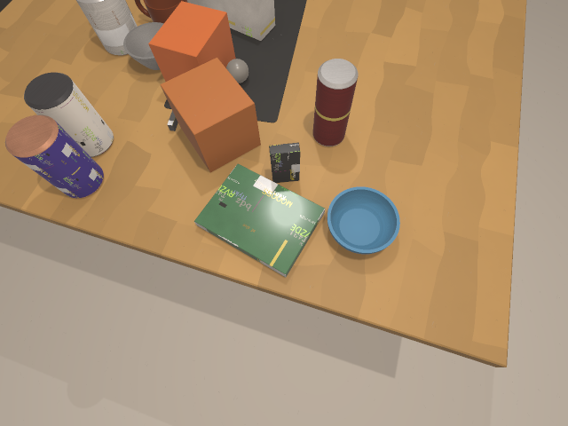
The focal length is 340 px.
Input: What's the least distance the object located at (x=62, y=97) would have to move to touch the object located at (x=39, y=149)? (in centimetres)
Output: about 0.9 cm
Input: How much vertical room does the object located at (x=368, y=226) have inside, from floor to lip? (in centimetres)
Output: about 3.0 cm
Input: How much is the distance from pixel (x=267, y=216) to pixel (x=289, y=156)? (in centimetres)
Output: about 9.1 cm
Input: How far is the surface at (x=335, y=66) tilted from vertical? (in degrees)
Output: about 90°
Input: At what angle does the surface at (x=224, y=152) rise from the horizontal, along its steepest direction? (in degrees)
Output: about 90°
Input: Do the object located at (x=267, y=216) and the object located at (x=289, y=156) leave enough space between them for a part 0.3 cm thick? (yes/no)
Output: yes
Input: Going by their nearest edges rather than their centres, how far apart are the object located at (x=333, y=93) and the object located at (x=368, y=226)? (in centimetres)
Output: about 9.6 cm
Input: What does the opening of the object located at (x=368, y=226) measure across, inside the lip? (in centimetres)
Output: about 9.0 cm
